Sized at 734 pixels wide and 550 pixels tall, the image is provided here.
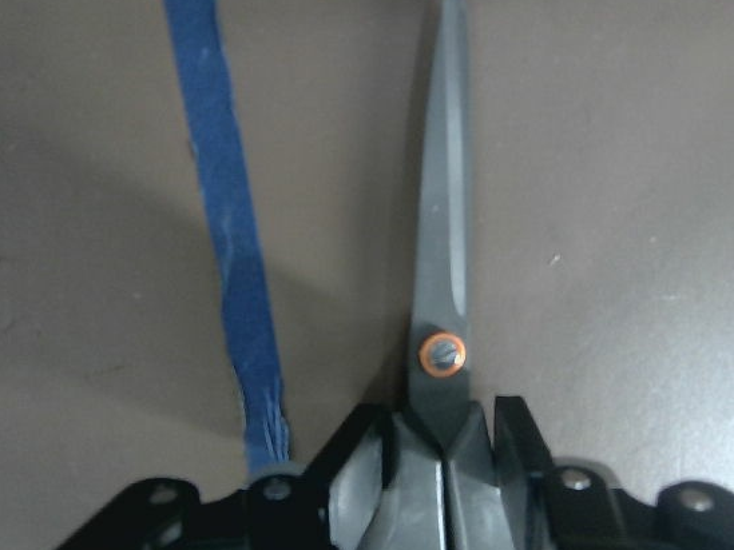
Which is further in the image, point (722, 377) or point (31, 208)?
point (722, 377)

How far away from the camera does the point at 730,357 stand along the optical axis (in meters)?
0.163

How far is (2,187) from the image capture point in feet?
0.405

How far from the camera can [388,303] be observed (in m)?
0.142

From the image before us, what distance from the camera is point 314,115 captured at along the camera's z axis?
0.429 ft

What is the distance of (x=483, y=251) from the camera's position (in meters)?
0.144

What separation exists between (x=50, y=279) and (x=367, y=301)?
0.214 ft

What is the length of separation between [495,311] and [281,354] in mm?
51

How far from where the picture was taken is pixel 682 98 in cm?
14.5

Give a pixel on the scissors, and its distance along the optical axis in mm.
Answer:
(440, 228), 136 mm

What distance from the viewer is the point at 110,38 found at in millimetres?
121

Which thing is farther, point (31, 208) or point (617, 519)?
point (31, 208)

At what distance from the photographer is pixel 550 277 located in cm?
14.8

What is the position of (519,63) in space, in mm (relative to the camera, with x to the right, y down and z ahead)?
(33, -47, 136)

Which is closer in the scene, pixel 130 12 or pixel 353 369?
pixel 130 12

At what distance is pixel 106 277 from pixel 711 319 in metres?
0.147

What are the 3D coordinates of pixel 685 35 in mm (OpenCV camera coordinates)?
(74, -56, 142)

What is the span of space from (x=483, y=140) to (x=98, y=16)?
8.1cm
